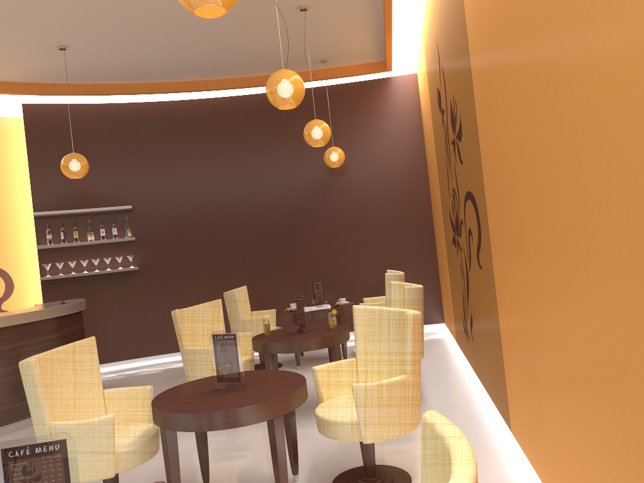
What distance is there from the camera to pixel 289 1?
19.1 feet

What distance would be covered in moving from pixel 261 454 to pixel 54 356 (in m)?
1.57

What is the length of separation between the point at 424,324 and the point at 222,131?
415 centimetres

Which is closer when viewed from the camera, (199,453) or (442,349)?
(199,453)

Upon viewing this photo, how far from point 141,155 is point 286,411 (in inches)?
242

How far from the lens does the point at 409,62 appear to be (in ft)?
26.0

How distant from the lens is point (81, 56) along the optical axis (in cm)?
671

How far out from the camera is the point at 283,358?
7353 mm

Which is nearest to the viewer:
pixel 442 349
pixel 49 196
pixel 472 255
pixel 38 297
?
pixel 472 255

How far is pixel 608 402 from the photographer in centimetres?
178

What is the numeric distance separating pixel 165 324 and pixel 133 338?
0.48 metres

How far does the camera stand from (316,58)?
25.2 ft

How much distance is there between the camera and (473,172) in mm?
3974

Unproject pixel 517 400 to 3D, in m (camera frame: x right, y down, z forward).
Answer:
(1.15, 0.94, 3.28)

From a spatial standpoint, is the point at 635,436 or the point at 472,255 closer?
the point at 635,436

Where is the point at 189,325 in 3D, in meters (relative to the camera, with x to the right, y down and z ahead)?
(-1.25, 0.79, 5.26)

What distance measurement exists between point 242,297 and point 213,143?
2526 mm

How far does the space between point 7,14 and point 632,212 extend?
594 centimetres

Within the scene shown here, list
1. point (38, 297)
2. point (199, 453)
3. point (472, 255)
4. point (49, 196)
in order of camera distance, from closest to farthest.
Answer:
point (199, 453) < point (472, 255) < point (49, 196) < point (38, 297)

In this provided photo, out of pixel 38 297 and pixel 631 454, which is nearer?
pixel 631 454

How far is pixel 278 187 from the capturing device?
837cm

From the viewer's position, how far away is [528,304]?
2.74 metres

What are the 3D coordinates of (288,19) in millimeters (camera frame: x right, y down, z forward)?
(-371, -2499, 6268)
